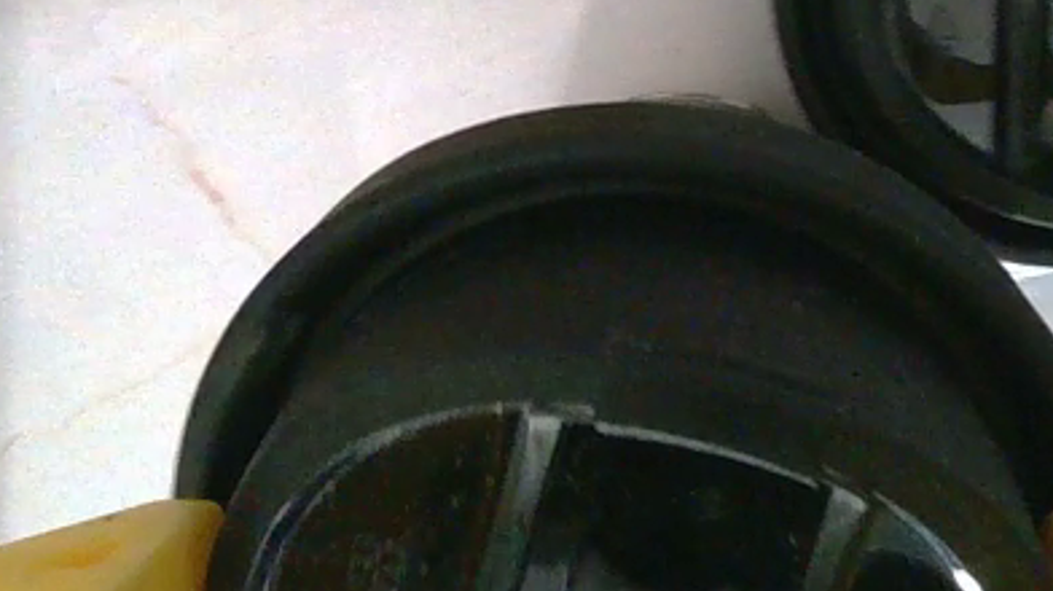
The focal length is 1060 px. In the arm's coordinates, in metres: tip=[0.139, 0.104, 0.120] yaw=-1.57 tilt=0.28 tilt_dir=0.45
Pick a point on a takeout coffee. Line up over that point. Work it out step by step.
Takeout coffee: pixel (627, 509)
Where the gripper would land: (635, 560)
Gap right in the image: about 0.001 m
Gap up in the image: about 0.010 m
Image right, in the arm's axes = (cos(yaw), sin(yaw)) = (cos(-1.57), sin(-1.57)) = (0.001, -1.000)
Image up, in the arm's axes = (-sin(yaw), cos(yaw)) = (1.000, 0.001)
Move = gap right * image right + gap up * image up = 0.001 * (0.001, -1.000) + 0.010 * (1.000, 0.001) = (0.010, -0.001) m
Target = tip + move = (0.139, 0.104) + (0.010, -0.001) = (0.149, 0.103) m
Distance to move = sqrt(0.010^2 + (-0.001)^2) = 0.010 m
Already lined up (within 0.02 m)? 0.010 < 0.02, so yes
